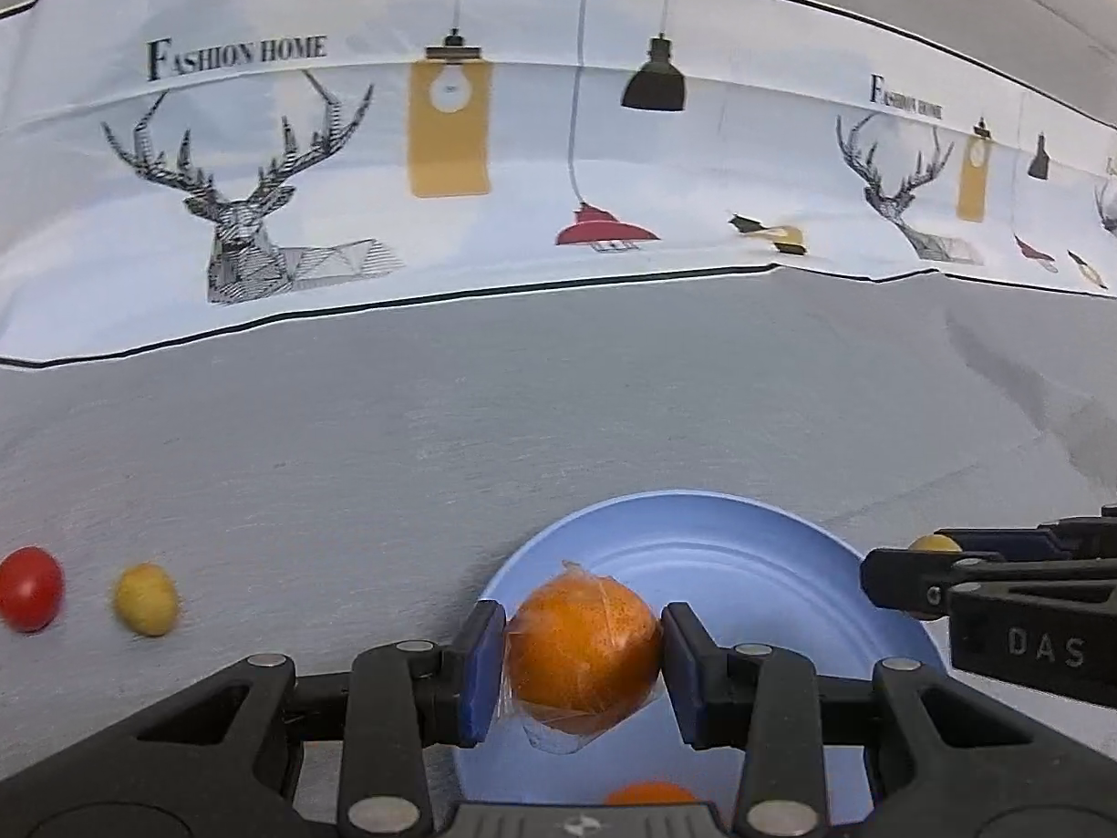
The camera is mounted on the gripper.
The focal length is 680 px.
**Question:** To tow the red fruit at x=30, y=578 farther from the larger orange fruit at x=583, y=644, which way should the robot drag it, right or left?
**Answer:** left

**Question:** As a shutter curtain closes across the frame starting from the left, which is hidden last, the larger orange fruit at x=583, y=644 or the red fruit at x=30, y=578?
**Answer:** the larger orange fruit

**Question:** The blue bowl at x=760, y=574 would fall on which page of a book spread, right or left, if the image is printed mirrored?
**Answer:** left

